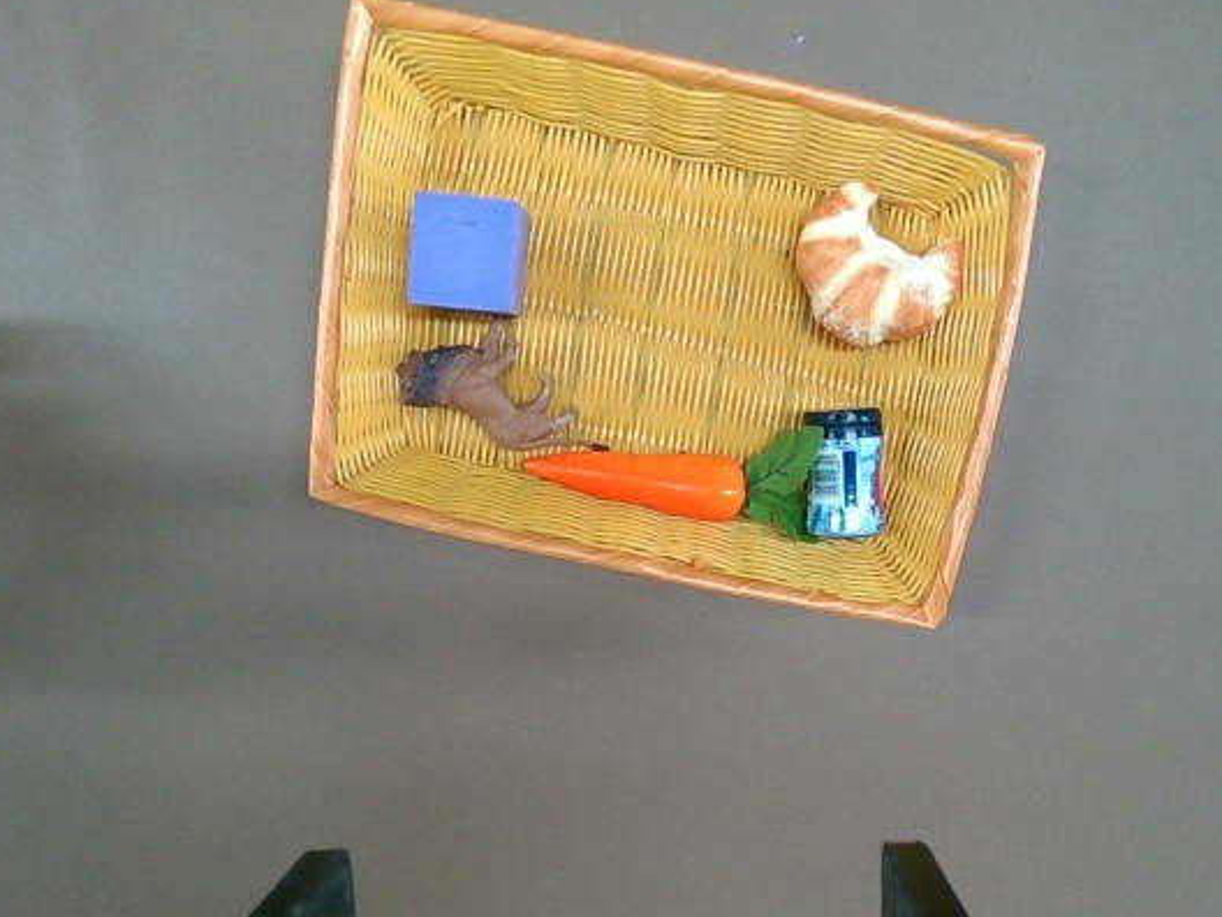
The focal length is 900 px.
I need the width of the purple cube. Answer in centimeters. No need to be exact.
7
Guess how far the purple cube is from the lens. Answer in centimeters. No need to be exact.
51
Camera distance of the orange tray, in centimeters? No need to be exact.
50
